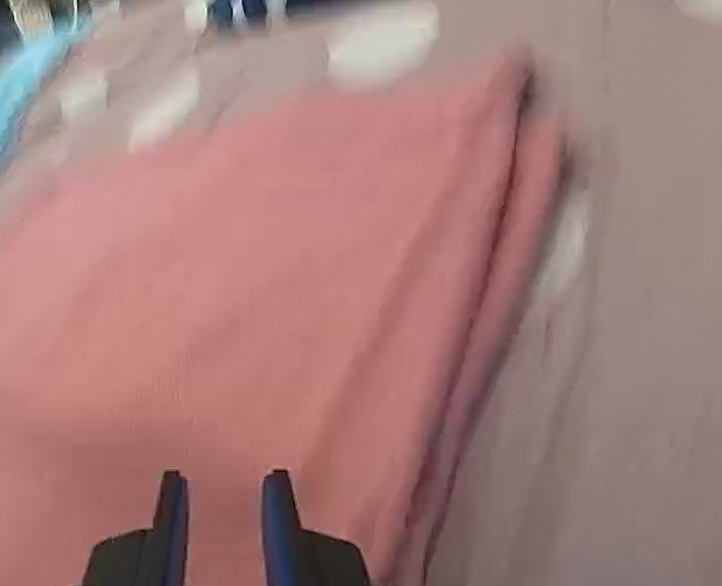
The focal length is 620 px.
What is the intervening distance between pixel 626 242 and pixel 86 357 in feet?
0.732

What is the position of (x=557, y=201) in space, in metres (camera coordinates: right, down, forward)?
(0.067, -0.030, 0.198)

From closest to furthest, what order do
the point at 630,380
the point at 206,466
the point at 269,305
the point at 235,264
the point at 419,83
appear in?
the point at 630,380
the point at 206,466
the point at 269,305
the point at 235,264
the point at 419,83

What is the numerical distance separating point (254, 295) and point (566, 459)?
5.35 inches

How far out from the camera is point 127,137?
460 millimetres

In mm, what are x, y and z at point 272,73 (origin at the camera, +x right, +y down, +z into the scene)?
(-54, -145, 387)

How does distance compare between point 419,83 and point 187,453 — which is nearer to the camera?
point 187,453

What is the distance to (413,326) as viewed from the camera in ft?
0.619

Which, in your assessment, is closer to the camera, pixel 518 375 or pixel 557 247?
pixel 518 375

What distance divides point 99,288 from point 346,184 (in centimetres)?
14.0

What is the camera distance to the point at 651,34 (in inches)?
9.09

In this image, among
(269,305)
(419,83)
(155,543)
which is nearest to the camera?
(155,543)

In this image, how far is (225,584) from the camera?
15.2 centimetres

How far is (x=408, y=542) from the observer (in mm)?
145

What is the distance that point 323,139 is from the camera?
293mm

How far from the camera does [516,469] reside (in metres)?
0.147

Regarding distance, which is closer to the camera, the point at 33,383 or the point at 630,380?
the point at 630,380

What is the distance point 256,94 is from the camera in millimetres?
371

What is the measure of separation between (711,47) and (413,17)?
0.630ft

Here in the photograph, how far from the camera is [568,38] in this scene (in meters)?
0.258

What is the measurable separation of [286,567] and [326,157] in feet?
0.718

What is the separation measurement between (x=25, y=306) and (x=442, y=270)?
259 mm

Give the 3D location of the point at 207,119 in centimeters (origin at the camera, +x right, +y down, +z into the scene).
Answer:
(-9.7, -11.5, 38.5)
